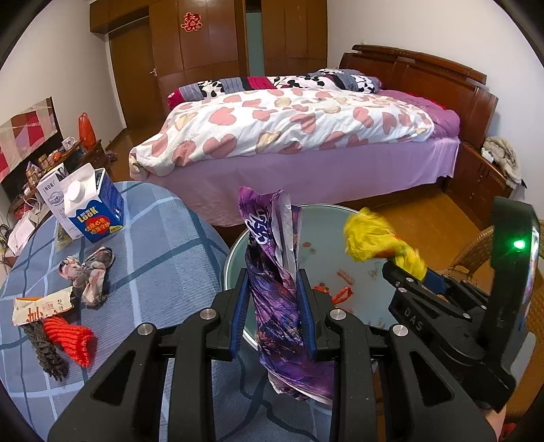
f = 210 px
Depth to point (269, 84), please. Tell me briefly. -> The camera sees point (269, 84) at a depth of 51.9 in.
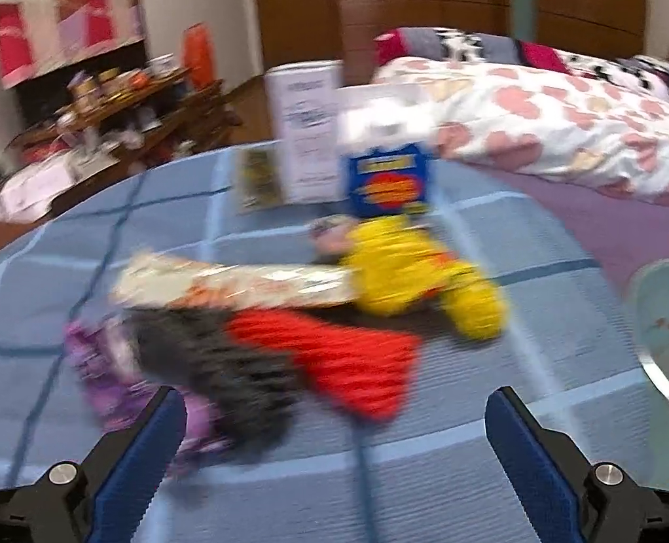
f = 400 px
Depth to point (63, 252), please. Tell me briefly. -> The camera sees point (63, 252) at a depth of 13.2 in.
